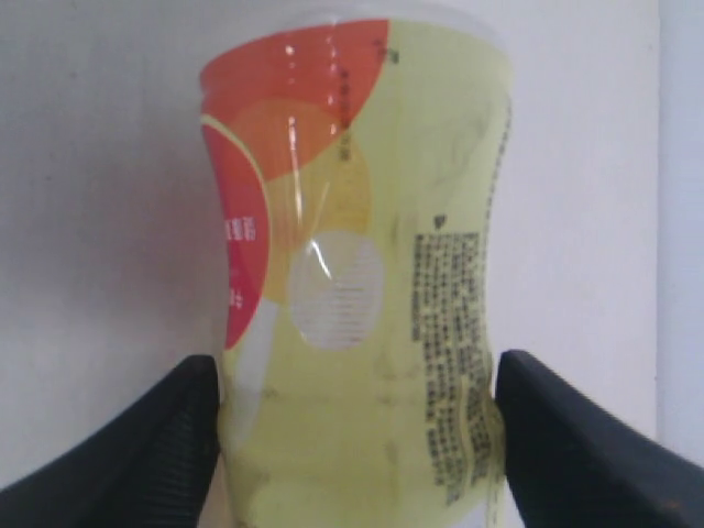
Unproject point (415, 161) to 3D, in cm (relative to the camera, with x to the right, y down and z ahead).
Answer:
(1.1, -1.3, 8.9)

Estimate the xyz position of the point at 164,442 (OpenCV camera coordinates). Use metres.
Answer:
(-0.029, 0.031, 0.085)

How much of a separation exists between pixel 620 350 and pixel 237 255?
0.22 metres

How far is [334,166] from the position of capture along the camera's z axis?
0.09 meters

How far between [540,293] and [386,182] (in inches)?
5.87

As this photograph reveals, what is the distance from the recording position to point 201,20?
0.13m

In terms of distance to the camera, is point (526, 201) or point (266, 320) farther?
point (526, 201)

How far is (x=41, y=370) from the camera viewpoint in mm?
111

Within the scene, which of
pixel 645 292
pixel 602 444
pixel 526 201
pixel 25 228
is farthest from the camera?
pixel 645 292

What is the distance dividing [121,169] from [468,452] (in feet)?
0.30

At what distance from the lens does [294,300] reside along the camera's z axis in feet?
0.31

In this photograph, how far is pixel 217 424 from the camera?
107 mm

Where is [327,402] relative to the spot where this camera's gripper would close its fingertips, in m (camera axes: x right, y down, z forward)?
(-0.005, -0.007, -0.029)

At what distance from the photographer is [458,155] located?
0.09 meters

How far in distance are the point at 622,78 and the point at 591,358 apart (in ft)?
0.41

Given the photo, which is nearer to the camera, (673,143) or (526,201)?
(526,201)

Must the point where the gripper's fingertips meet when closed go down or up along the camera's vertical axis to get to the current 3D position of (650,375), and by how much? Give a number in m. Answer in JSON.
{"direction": "down", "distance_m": 0.034}

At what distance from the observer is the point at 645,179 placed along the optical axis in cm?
26.4

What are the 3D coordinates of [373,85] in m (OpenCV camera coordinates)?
(0.004, -0.025, 0.086)

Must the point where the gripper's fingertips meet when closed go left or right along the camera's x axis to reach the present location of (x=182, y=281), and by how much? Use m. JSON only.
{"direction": "left", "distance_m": 0.041}

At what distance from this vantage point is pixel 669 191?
283mm

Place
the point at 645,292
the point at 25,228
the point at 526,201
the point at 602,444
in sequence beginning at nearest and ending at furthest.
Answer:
1. the point at 602,444
2. the point at 25,228
3. the point at 526,201
4. the point at 645,292

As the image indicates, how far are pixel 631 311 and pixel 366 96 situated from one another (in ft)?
0.75

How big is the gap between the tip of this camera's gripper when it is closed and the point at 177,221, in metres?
0.06

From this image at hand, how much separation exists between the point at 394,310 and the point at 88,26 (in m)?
0.09

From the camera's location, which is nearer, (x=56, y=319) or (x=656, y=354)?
(x=56, y=319)

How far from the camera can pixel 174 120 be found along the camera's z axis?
12.4 cm
